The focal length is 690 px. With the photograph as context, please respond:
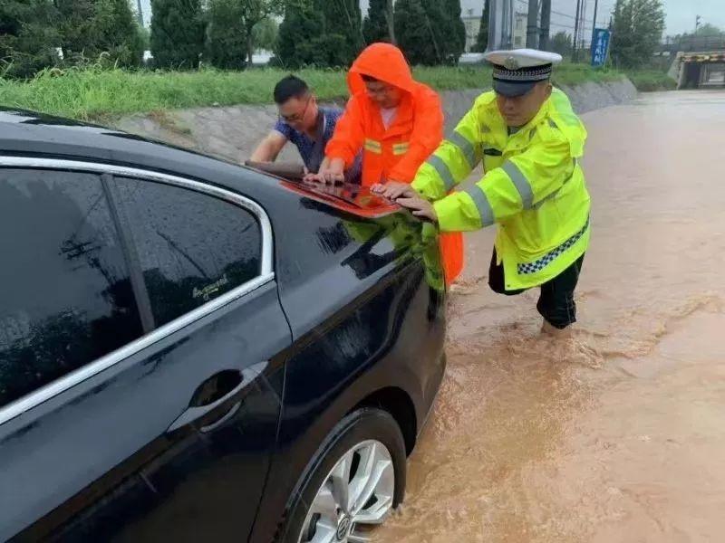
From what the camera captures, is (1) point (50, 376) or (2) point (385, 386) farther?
(2) point (385, 386)

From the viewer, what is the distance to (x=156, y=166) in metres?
1.54

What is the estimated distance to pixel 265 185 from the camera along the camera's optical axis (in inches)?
72.6

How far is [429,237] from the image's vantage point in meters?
2.60

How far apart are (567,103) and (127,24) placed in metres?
11.1

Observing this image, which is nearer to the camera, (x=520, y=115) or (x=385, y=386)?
(x=385, y=386)

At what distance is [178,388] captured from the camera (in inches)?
55.6

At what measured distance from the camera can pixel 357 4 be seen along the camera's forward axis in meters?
17.5

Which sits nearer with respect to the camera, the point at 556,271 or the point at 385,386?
the point at 385,386

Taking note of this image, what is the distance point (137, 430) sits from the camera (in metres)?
1.31

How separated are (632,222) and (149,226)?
628 centimetres

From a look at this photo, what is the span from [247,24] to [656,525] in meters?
15.1

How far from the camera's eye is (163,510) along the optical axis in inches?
52.0

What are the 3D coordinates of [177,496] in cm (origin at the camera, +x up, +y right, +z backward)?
(-45, -37, -136)

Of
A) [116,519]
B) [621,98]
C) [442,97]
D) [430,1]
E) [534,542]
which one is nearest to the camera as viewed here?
[116,519]

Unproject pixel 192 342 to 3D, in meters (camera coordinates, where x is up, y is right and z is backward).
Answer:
(-0.15, -0.37, -1.49)

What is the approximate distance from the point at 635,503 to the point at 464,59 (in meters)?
19.8

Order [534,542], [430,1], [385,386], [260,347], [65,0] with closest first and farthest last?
1. [260,347]
2. [385,386]
3. [534,542]
4. [65,0]
5. [430,1]

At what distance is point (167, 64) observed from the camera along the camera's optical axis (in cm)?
1494

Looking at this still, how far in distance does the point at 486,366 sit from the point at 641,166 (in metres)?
7.65

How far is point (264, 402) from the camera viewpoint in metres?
1.57

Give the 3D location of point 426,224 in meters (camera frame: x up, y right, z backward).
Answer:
(0.18, 0.25, -2.68)

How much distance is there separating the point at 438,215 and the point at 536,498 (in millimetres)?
1170
